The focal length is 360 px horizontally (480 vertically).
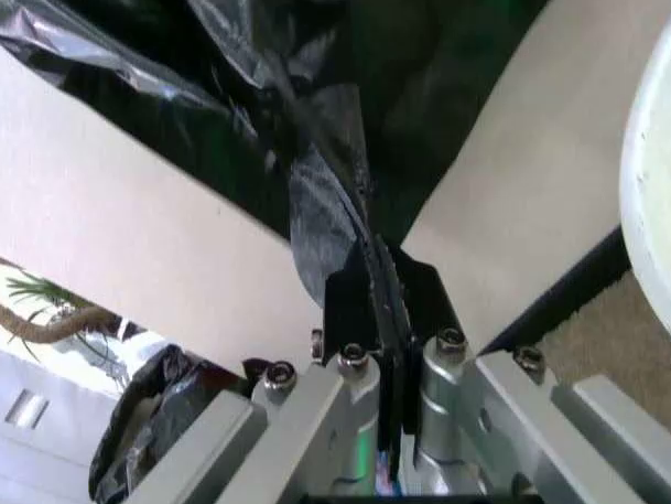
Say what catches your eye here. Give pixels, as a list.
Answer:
- black film (324,221)

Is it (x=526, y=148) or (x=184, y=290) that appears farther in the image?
(x=184, y=290)

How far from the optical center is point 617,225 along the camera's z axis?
1.424 ft

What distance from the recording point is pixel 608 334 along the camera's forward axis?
0.46m

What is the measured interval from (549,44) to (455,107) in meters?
0.09

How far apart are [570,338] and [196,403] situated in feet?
2.02

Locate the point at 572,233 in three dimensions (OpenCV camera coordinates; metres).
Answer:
(0.297, -0.018, 0.446)

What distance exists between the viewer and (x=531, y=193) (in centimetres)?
42.3

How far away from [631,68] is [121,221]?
0.63 meters

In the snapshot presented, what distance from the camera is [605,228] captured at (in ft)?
1.44

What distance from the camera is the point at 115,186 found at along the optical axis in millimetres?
483

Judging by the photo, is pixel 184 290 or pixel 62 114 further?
pixel 184 290

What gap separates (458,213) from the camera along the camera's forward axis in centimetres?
44.5

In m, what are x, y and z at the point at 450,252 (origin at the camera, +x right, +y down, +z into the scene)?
(0.153, 0.000, 0.478)

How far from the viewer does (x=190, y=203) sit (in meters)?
0.48

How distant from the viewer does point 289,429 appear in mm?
69

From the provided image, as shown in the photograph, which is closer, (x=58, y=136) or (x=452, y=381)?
(x=452, y=381)

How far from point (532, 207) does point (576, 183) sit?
49 mm
